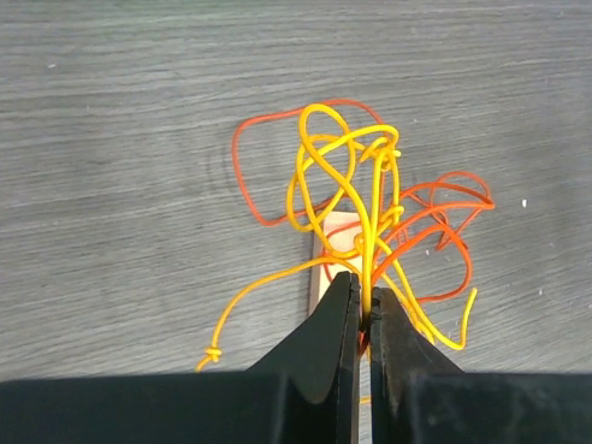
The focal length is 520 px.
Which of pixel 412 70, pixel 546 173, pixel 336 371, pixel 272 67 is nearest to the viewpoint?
pixel 336 371

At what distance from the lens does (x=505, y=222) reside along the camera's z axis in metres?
0.322

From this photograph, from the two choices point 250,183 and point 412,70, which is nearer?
point 250,183

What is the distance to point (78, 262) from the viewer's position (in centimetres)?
25.3

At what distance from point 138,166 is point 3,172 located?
54mm

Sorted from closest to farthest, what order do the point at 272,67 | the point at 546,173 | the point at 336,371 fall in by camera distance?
the point at 336,371, the point at 272,67, the point at 546,173

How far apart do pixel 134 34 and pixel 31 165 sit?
75mm

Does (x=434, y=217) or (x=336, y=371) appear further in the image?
(x=434, y=217)

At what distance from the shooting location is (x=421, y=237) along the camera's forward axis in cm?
29.8

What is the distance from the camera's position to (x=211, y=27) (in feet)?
0.876

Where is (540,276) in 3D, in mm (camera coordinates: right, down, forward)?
(166, 37, 331)

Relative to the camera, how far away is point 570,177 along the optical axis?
33.7cm

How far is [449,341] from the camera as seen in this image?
1.010 ft

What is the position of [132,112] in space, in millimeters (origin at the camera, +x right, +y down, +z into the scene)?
(-75, -51, 258)

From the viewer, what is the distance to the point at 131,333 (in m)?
0.260

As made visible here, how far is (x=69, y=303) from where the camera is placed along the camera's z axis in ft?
0.826

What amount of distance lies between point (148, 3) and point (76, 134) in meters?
0.070

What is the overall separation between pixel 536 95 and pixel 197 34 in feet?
0.705

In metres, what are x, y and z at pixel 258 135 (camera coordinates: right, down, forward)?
(-0.018, -0.044, 0.275)

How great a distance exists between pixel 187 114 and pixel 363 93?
0.316ft

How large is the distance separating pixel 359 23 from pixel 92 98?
143 millimetres

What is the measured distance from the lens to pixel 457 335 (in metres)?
0.313

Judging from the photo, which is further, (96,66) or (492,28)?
(492,28)
